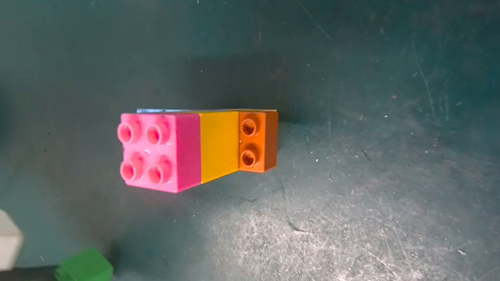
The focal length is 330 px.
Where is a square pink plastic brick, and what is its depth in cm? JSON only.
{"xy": [158, 138], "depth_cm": 14.1}
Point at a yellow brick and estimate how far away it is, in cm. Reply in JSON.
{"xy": [217, 122], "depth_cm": 17.1}
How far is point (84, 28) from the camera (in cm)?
31.7
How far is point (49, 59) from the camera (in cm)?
35.0
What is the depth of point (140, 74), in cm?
29.4
